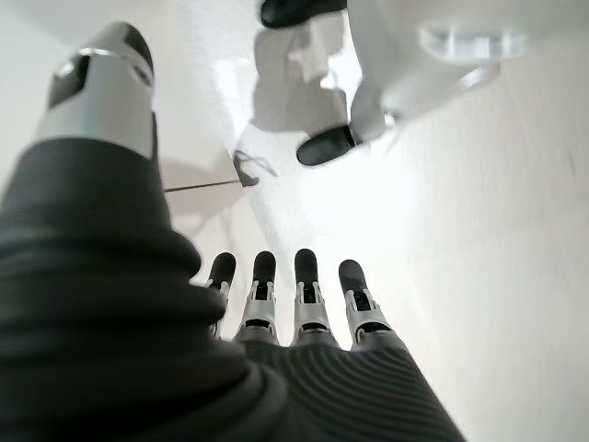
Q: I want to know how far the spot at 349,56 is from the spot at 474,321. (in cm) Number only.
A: 64
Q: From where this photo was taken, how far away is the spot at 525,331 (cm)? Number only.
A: 61
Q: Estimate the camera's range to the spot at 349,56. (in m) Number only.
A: 0.54
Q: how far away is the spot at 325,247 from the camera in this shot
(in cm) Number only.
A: 62
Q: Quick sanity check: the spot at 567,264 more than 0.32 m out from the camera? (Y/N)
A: Y.
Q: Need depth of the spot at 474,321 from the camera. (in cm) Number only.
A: 62
